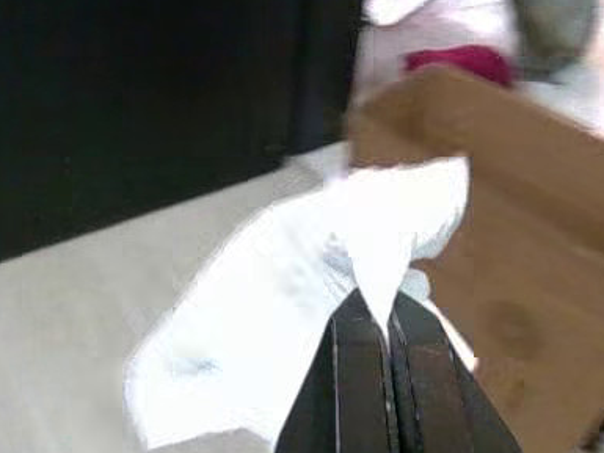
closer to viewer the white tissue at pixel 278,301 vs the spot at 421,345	the spot at 421,345
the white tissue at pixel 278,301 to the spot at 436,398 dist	60 mm
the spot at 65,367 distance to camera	902 mm
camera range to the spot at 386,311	93 mm
